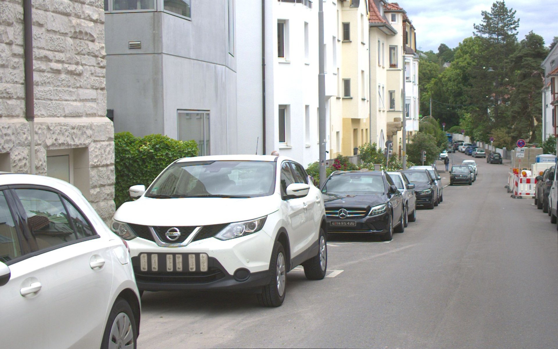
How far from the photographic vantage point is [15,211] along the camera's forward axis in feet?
16.9

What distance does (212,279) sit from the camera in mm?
9683

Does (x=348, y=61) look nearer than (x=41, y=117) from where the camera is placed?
No

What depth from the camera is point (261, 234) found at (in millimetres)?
9640

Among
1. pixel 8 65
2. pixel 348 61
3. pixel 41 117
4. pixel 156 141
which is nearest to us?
pixel 8 65

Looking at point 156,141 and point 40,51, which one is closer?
point 40,51

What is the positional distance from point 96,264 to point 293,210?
5.04m

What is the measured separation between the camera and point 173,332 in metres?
8.85

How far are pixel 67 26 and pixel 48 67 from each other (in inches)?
35.2

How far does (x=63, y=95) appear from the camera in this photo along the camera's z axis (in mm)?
14044

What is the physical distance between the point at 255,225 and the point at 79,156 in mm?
6070

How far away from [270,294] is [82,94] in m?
6.07

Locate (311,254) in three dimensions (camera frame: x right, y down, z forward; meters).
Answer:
(0.39, 0.94, 11.28)

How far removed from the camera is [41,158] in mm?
13179

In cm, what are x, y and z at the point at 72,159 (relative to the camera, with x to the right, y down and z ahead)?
(-306, -17, 1488)

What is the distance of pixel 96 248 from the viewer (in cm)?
584

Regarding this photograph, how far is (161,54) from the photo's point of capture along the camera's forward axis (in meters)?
22.4

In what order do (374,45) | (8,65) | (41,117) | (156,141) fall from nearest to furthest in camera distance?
(8,65) < (41,117) < (156,141) < (374,45)

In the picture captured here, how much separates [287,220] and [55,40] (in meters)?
5.32

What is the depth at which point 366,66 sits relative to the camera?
2234 inches

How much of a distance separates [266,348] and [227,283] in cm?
150

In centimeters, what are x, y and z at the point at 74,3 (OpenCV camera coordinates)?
(-293, -241, 1441)

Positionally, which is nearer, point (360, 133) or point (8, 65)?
point (8, 65)
